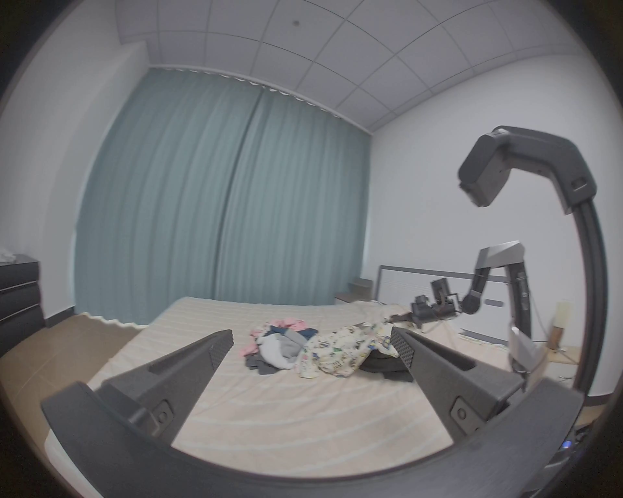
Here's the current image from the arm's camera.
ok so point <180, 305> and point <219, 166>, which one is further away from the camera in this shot point <219, 166>
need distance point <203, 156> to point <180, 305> ~4.4 feet
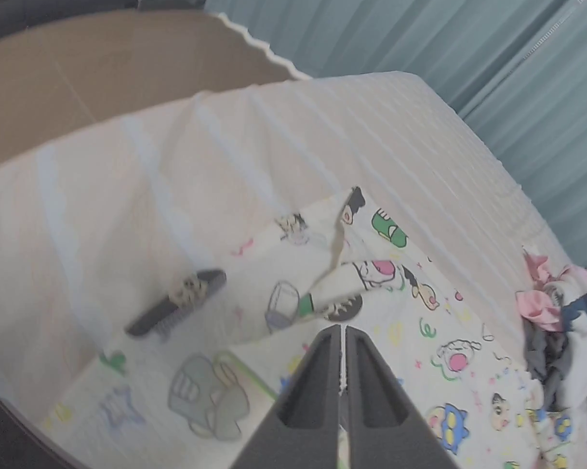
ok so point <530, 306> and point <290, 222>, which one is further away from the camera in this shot point <530, 306>
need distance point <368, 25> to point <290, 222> ~4.0 feet
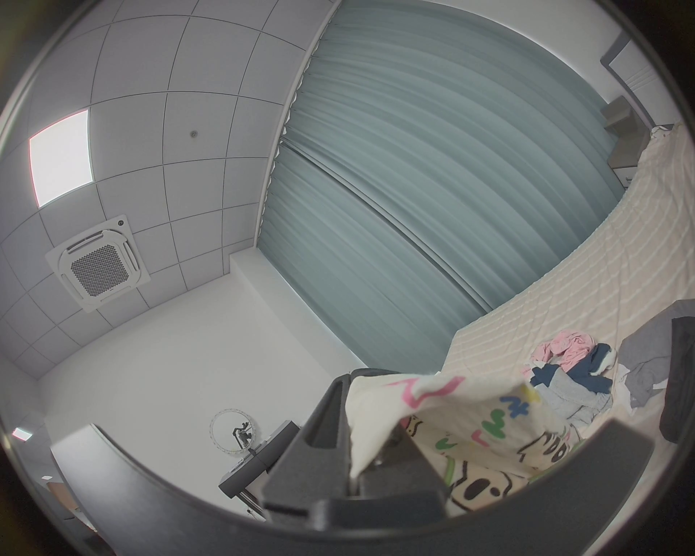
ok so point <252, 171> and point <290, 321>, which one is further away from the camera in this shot point <290, 321>
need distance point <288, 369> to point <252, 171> ~7.9 feet
